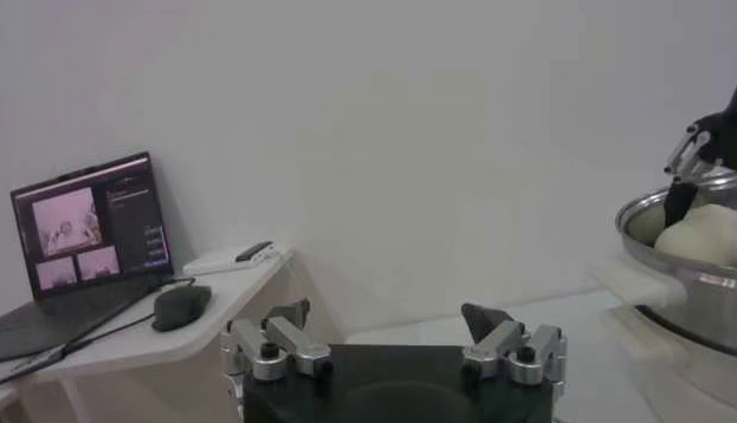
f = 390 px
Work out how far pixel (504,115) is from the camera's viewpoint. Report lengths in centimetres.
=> 65.9 cm
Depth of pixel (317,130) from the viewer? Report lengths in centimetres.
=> 72.0 cm
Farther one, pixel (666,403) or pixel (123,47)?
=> pixel (123,47)
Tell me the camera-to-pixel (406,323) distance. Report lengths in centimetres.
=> 76.3 cm
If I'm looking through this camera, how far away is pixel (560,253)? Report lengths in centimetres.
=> 68.8 cm
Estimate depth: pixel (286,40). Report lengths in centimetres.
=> 69.7 cm
